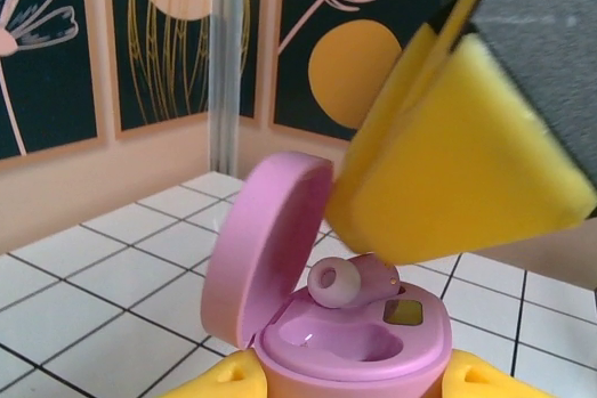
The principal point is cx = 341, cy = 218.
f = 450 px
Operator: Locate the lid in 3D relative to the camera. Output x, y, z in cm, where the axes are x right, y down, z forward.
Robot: (-1.3, 0.3, 7.9)
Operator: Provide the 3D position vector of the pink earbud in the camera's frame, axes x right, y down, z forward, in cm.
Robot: (0.4, 1.4, 9.8)
